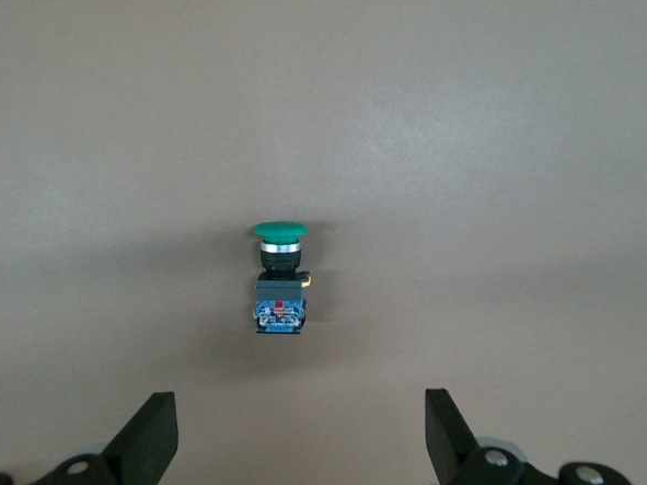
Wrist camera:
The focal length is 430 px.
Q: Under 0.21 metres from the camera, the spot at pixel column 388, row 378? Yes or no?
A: no
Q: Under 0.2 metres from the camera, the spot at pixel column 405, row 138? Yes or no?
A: no
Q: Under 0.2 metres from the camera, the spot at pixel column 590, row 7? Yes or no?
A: no
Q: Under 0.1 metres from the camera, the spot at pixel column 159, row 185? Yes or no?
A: no
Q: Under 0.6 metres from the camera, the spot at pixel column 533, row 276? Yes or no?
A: yes
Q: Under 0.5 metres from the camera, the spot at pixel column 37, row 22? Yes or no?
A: yes
